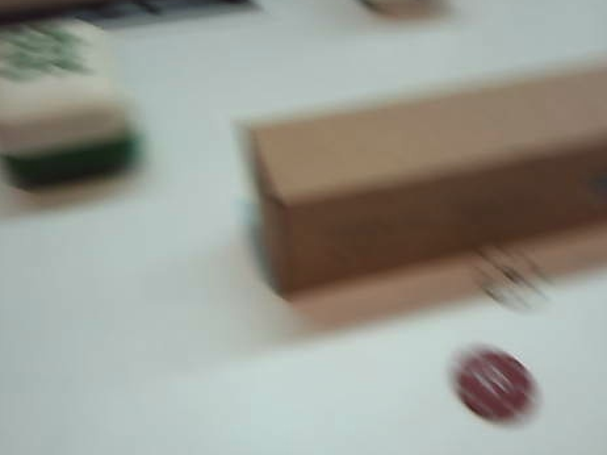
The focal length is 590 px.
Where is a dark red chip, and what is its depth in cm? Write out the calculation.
Location: (495, 385)
Edge pixels: (453, 385), (535, 385)
Size in the image = 535 − 453 = 82 px
True size ≈ 4.0 cm
Distance = focal length × true size / size in the image = 590 × 4.0 / 82 = 28.8 cm
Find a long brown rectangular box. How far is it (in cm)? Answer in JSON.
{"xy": [490, 161], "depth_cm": 29.9}
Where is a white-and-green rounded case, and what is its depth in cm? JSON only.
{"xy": [57, 103], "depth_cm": 34.7}
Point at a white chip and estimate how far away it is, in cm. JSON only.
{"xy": [511, 279], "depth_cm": 33.7}
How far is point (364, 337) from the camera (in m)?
0.313
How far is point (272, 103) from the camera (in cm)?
44.4
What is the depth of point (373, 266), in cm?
32.8
